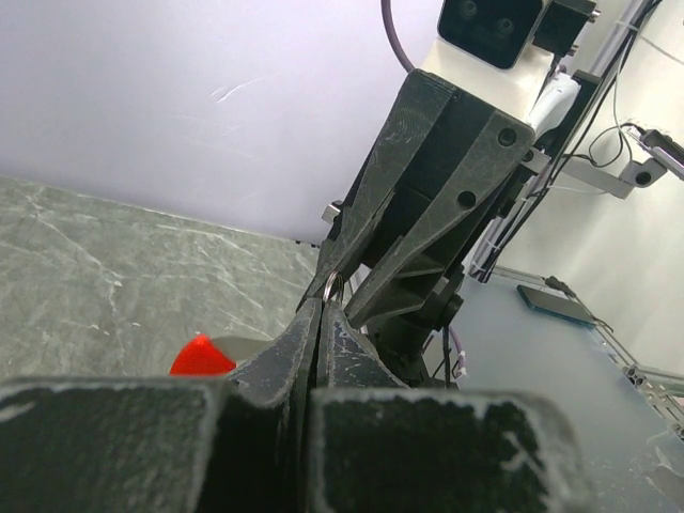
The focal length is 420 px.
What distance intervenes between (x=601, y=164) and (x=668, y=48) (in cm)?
20.0

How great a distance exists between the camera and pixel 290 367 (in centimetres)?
8.6

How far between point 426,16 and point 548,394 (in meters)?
0.593

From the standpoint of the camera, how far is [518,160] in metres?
0.176

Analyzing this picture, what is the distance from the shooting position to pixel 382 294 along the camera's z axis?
0.188 m

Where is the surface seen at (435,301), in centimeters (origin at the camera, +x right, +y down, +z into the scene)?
(10.7, 4.8, 47.5)

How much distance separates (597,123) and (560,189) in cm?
19.0

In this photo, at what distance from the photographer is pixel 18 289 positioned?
0.454 m

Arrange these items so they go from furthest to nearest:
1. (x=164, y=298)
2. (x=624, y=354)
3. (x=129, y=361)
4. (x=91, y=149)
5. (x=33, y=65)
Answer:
(x=624, y=354) → (x=91, y=149) → (x=33, y=65) → (x=164, y=298) → (x=129, y=361)

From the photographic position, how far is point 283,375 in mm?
82

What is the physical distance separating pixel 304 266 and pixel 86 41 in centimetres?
45.3

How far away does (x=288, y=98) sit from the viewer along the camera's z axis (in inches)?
26.25

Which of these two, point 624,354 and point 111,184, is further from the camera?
point 624,354

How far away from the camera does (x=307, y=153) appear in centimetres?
71.7

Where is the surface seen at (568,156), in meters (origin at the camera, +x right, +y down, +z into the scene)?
(0.401, -0.181, 0.733)

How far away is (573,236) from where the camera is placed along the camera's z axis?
98.4 cm

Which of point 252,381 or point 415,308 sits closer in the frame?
point 252,381

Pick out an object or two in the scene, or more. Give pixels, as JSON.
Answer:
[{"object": "red fob", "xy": [201, 356]}]
